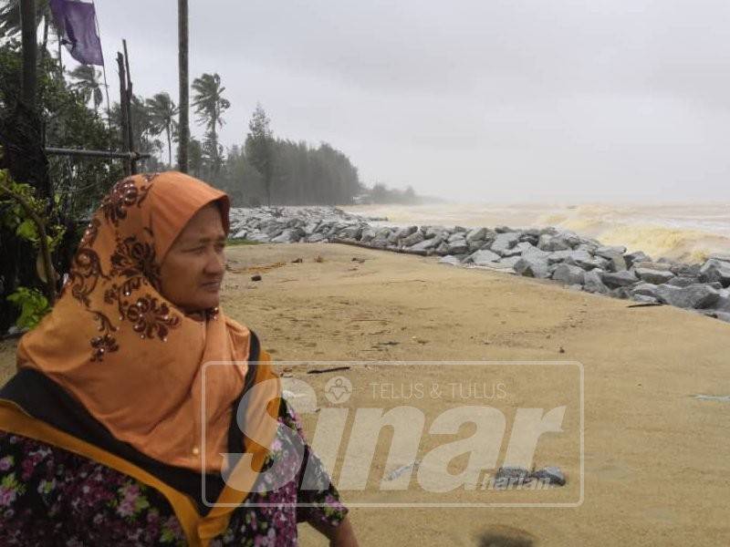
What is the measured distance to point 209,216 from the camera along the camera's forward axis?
1.33 m

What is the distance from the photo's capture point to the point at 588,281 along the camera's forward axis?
935 centimetres

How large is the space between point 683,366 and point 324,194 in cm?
5761

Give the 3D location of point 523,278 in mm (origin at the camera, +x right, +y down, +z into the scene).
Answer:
(2559, 81, 9797)

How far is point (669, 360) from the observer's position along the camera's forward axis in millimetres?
5070

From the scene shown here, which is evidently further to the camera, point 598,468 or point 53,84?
point 53,84

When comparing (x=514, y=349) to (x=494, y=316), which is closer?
(x=514, y=349)

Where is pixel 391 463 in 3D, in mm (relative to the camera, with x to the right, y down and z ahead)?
(138, 976, 3109)

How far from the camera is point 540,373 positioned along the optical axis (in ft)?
15.0

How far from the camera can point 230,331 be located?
1.39 m

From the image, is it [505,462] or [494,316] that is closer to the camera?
[505,462]

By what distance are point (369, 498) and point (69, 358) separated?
1.93 metres

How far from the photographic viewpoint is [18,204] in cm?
286

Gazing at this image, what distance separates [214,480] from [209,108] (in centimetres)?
5048

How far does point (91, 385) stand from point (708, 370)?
4915 mm

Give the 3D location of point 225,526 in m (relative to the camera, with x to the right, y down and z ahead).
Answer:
(-0.28, 0.52, 1.24)

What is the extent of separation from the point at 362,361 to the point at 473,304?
2907 mm

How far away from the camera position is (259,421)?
1335 mm

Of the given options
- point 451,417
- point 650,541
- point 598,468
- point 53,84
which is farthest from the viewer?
point 53,84

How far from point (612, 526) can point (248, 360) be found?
6.48 feet

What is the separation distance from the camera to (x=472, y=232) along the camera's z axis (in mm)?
14805

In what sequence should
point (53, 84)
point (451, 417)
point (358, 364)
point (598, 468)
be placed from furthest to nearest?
point (53, 84), point (358, 364), point (451, 417), point (598, 468)

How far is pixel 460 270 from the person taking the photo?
10.7 metres
